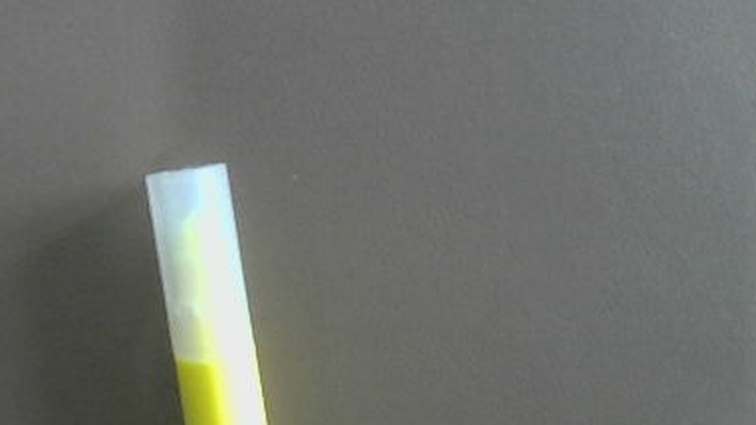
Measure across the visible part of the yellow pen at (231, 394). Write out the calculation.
Physical size ≈ 1.5 cm
Opposite edges: (183, 402), (261, 390)
Size in the image = √((261 - 183)² + (402 - 390)²) = 79 px
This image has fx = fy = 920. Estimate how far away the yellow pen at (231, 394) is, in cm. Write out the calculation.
Depth = focal length × physical size / size in the image = 920 × 1.5 / 79 = 17.5 cm
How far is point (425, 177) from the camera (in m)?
0.186
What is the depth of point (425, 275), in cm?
18.6
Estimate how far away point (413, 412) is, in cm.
18.7
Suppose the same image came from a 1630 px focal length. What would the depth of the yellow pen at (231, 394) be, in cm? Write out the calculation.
Depth = focal length × physical size / size in the image = 1630 × 1.5 / 79 = 30.9 cm
